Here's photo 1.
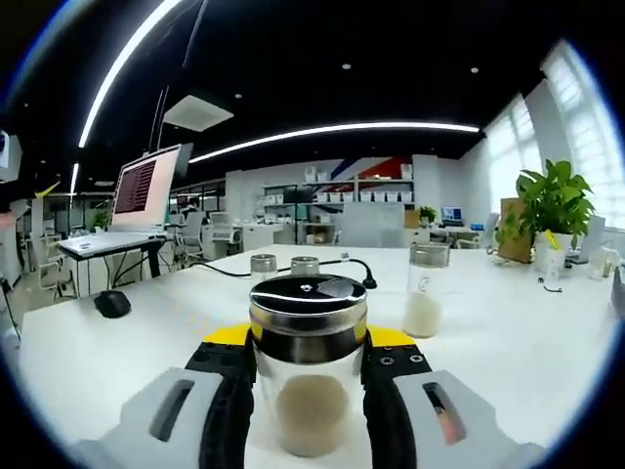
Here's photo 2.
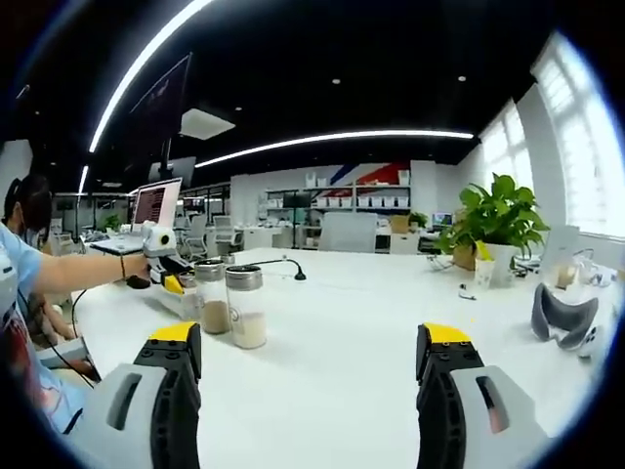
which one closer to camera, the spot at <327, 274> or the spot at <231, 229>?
The spot at <327, 274>.
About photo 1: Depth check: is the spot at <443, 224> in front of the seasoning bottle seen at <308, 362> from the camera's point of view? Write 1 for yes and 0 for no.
0
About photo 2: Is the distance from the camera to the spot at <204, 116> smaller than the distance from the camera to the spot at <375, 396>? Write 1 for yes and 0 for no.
0
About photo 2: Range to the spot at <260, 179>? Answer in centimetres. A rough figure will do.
Roughly 560 centimeters.
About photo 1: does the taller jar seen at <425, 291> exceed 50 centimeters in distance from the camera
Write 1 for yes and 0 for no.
0
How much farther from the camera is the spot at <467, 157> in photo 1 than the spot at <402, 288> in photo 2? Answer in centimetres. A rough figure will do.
302 centimeters.
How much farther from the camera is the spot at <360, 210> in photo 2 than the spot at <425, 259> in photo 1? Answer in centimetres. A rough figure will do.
493 centimeters.
